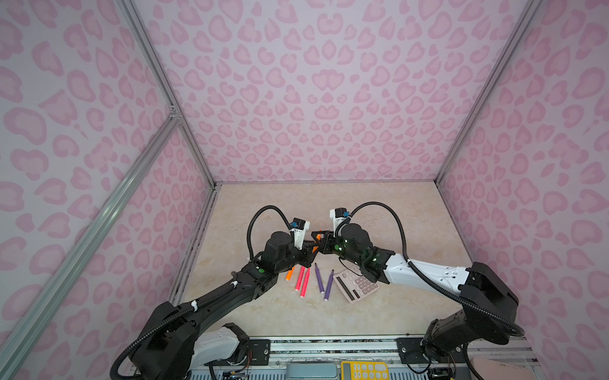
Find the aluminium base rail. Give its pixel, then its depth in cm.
(409, 348), 75.4 cm
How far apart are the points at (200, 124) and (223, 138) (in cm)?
10.3
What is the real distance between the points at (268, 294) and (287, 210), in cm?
39.6
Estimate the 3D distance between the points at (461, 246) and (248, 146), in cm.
102.8
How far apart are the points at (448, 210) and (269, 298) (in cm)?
92.7
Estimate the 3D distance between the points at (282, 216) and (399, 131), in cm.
68.7
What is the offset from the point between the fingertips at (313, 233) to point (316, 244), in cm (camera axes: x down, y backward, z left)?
3.3, 3.5, -0.9
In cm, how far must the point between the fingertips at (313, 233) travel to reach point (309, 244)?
7.7
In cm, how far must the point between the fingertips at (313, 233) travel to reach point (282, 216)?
16.0
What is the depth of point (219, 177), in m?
1.249
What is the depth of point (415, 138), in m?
1.074
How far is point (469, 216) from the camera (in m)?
1.052
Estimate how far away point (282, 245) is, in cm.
62.4
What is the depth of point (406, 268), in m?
0.557
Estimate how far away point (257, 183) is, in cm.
125.2
